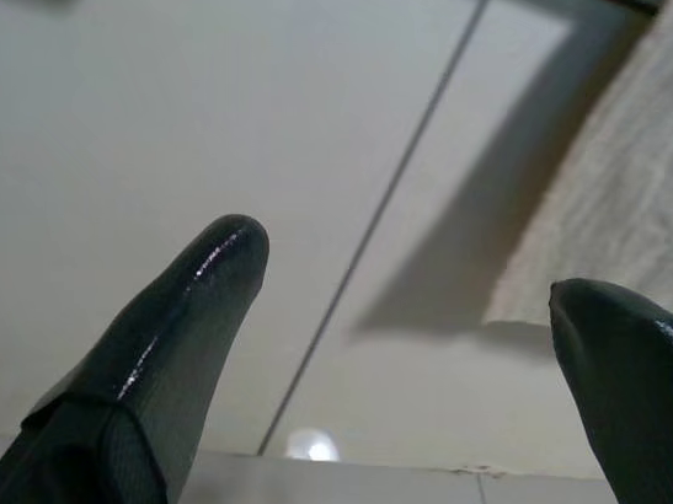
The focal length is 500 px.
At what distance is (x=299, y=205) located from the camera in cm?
36.5

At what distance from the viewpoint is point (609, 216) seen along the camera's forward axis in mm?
332

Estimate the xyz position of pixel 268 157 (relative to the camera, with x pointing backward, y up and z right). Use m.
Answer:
(-0.333, 0.063, -0.046)

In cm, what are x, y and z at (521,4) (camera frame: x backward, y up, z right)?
(-26.4, 13.5, 10.0)

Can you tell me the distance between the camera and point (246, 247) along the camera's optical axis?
9.6 centimetres

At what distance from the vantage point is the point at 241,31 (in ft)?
0.886

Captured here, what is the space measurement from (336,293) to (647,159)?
257mm

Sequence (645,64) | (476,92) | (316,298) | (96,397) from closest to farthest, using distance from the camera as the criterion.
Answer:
(96,397)
(645,64)
(476,92)
(316,298)

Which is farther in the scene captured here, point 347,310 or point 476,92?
point 347,310

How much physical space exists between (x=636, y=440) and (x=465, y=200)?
0.304m

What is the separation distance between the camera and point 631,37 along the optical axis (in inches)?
10.81

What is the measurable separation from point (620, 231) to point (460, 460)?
543 mm

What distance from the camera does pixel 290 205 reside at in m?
0.364

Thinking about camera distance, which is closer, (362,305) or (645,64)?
(645,64)

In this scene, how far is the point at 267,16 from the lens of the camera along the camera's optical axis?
0.265 m

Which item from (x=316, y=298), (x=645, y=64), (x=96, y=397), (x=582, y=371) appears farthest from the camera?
(x=316, y=298)

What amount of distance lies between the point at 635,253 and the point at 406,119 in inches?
7.83

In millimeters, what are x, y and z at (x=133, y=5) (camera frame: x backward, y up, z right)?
(-258, 128, -105)

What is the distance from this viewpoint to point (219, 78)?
0.949ft

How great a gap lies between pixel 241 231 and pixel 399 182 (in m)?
0.270

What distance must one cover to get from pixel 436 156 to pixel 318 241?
114mm

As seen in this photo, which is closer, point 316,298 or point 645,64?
point 645,64

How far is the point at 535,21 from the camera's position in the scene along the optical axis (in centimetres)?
27.1
